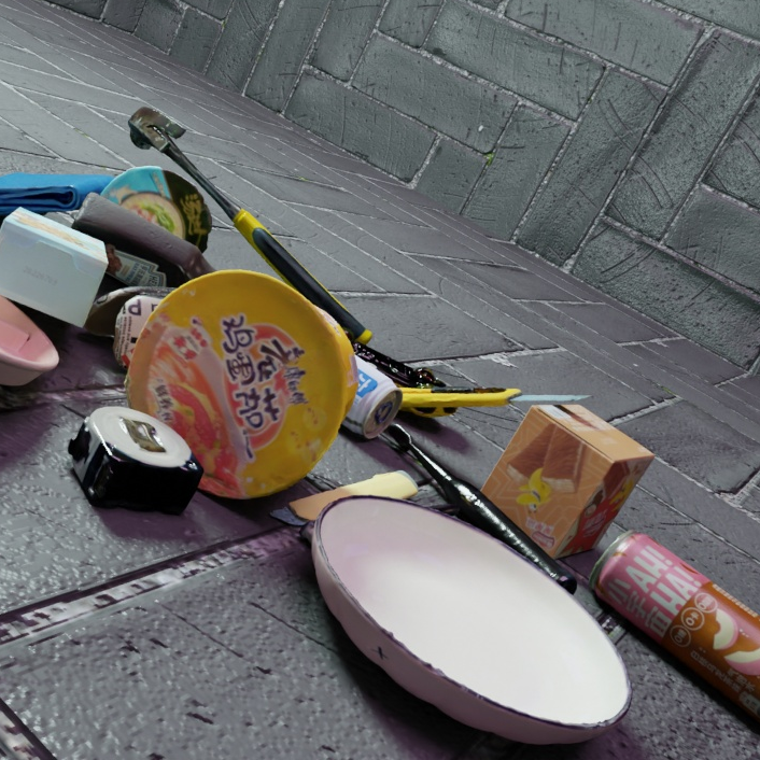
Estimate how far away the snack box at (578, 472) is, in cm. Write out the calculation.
Edge pixels: (601, 418), (525, 534)
Actual size ~ 10.9 cm
Apparent size = sqrt((601 - 525)**2 + (534 - 418)**2) = 139 px
Focal length ~ 990 px
Depth = focal length * actual size / apparent size = 990 * 10.9 / 139 = 77.6 cm
